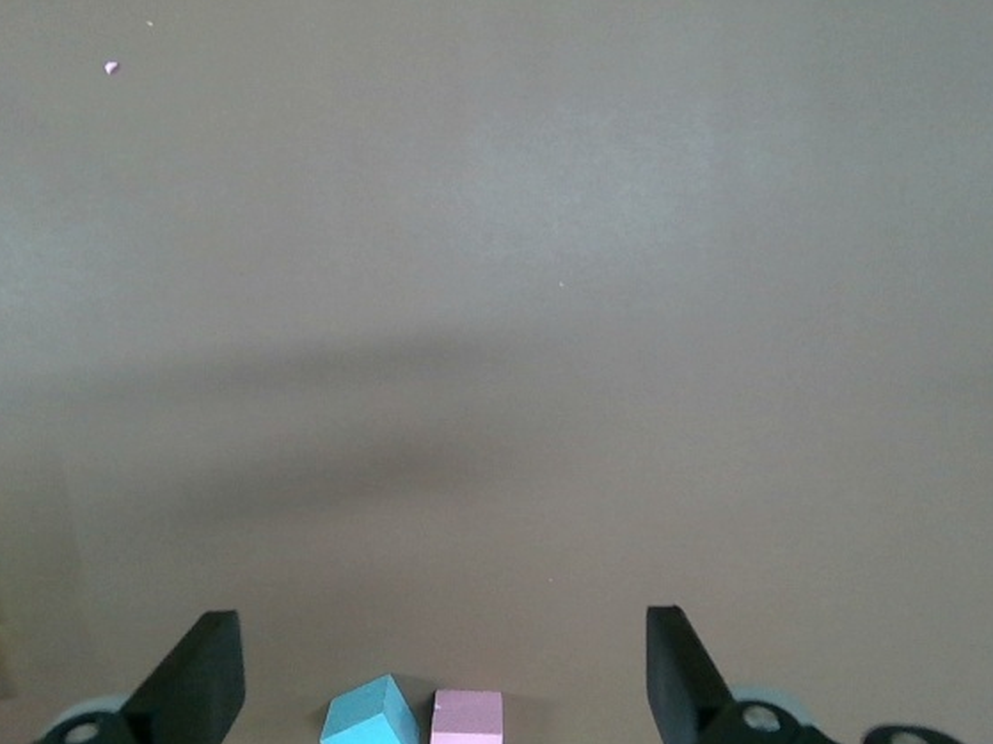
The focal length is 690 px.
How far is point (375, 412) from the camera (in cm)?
57.7
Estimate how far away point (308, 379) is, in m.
0.572
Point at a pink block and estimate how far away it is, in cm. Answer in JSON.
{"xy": [469, 718], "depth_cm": 58.5}
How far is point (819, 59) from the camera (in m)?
0.533
